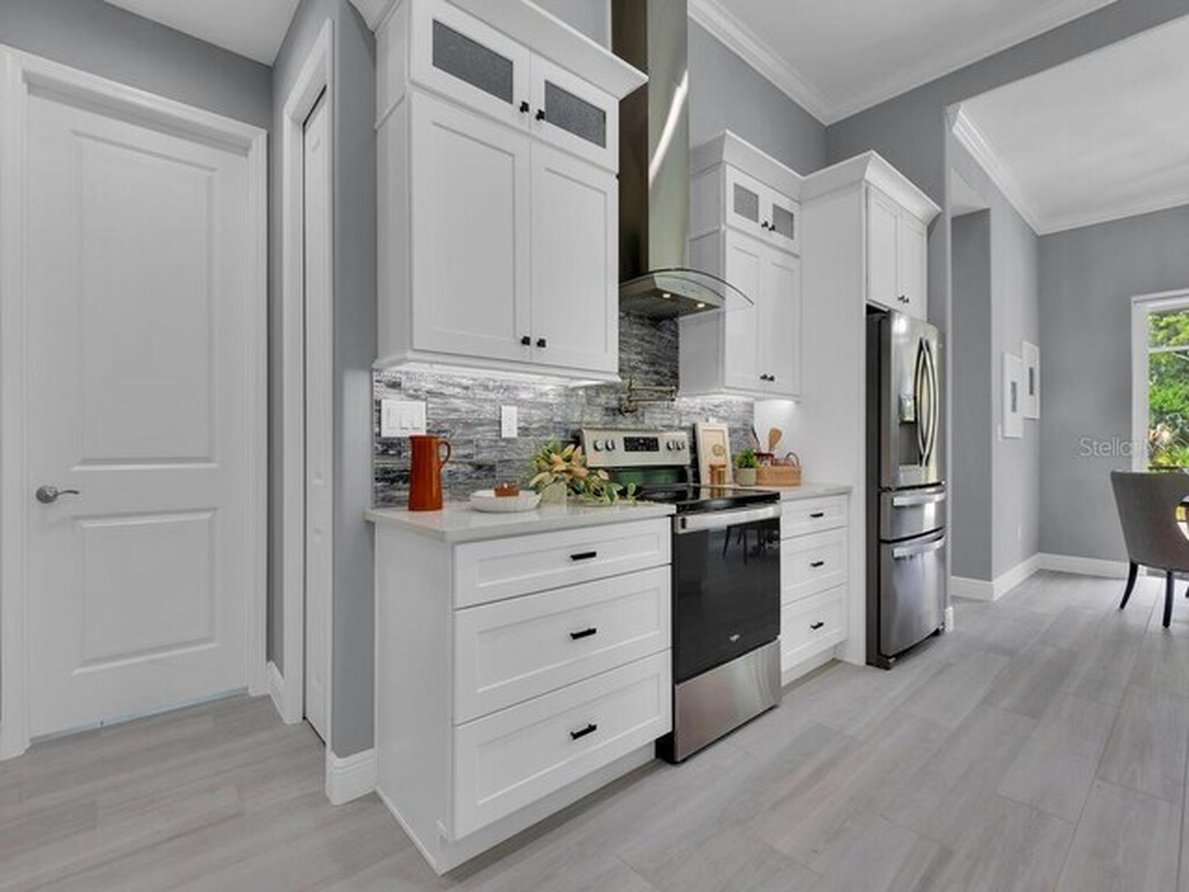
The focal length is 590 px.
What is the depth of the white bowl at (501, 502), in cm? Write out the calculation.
Edge pixels: (469, 500), (540, 500)
Actual size: about 22.5 cm
Size in pixels = 540 - 469 = 71 px
Distance from the camera = focal length * actual size / size in pixels = 590 * 22.5 / 71 = 187.0 cm
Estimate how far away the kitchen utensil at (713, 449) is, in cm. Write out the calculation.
Edge pixels: (711, 421), (716, 484)
Actual size: about 34.0 cm
Size in pixels = sqrt((716 - 711)^2 + (484 - 421)^2) = 63 px
Distance from the camera = focal length * actual size / size in pixels = 590 * 34.0 / 63 = 318.4 cm
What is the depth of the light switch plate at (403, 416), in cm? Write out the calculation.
Edge pixels: (379, 419), (427, 419)
Actual size: about 16.8 cm
Size in pixels = 427 - 379 = 48 px
Distance from the camera = focal length * actual size / size in pixels = 590 * 16.8 / 48 = 206.5 cm
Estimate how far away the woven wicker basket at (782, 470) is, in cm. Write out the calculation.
Edge pixels: (757, 470), (802, 470)
Actual size: about 24.3 cm
Size in pixels = 802 - 757 = 45 px
Distance from the camera = focal length * actual size / size in pixels = 590 * 24.3 / 45 = 318.6 cm
